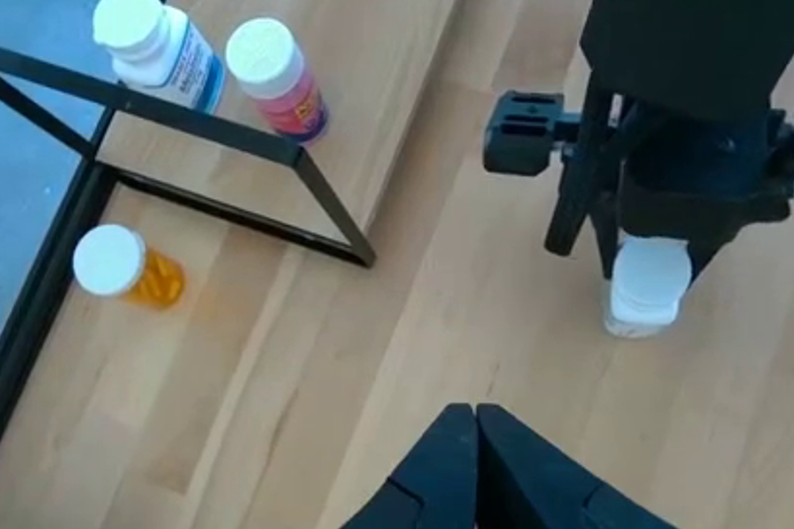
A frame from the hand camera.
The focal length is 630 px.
**Question:** Which way must the white bottle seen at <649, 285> move to reach the white cap seen at <107, 260>, left or right?
**Answer:** Left.

**Question:** Quick one: the white cap seen at <107, 260> narrower than 0.02m? True or false?
**Answer:** False.

